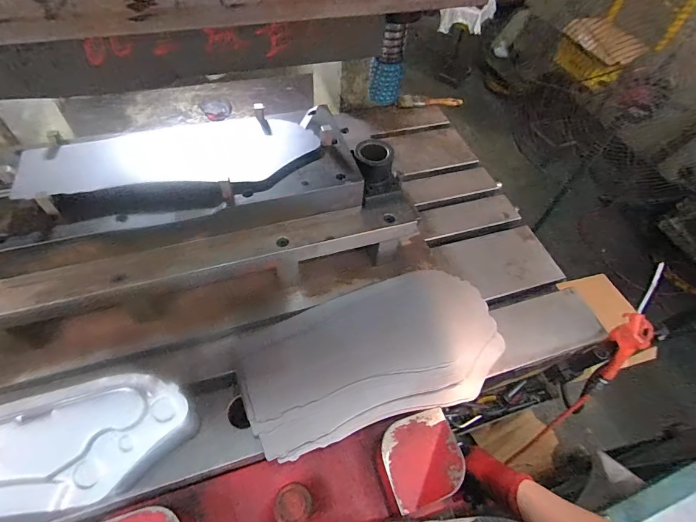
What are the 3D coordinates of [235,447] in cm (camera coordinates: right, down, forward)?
(-18.0, 29.8, 59.4)

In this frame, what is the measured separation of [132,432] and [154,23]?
0.453 m

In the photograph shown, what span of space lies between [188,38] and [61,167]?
0.350 metres

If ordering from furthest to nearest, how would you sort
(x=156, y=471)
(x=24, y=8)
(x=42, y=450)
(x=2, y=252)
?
(x=156, y=471)
(x=2, y=252)
(x=42, y=450)
(x=24, y=8)

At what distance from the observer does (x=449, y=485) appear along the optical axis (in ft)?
1.782

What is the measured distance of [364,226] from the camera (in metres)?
0.662

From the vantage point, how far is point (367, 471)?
61.5 cm

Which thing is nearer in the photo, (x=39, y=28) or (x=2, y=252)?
(x=39, y=28)

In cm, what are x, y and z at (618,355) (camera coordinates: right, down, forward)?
(52.4, 18.4, 72.0)

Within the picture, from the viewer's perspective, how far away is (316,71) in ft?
4.071

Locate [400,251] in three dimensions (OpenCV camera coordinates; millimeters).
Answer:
(110, -20, 780)

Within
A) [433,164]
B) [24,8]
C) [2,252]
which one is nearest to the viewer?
[24,8]

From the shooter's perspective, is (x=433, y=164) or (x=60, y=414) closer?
(x=60, y=414)

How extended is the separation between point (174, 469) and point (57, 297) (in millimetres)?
323

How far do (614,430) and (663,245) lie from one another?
1.148 m

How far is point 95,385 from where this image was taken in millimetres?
473

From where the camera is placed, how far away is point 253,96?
64.09 inches

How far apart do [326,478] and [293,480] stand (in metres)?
0.054

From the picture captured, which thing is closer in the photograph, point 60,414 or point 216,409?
point 60,414

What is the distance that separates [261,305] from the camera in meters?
0.699

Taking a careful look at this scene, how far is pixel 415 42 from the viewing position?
8.358 ft

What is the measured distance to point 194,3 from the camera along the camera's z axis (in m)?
0.309

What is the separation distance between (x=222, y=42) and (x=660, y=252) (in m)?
2.655
